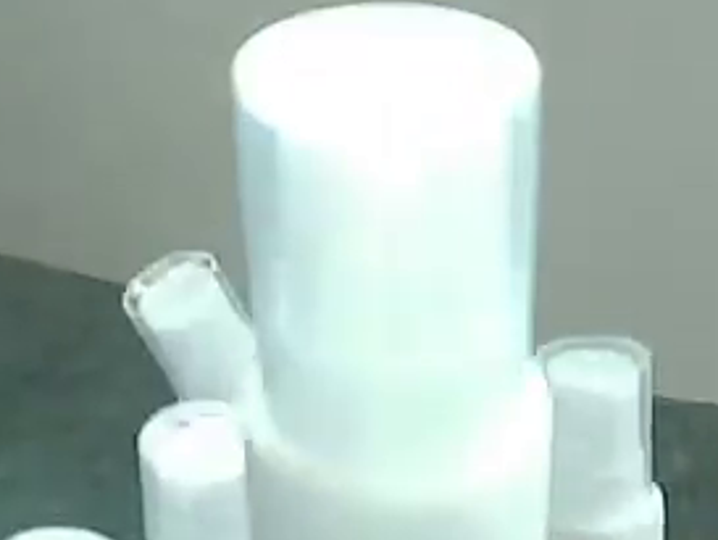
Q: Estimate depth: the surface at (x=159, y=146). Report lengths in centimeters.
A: about 45.0cm
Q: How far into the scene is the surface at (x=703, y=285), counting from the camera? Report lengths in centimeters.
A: about 38.0cm
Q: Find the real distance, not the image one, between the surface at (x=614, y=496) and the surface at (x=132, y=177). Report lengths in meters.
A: about 0.320m
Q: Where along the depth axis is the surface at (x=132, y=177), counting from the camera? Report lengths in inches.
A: about 18.2in
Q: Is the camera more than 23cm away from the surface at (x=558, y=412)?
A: no
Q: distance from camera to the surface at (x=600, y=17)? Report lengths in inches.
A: about 14.0in
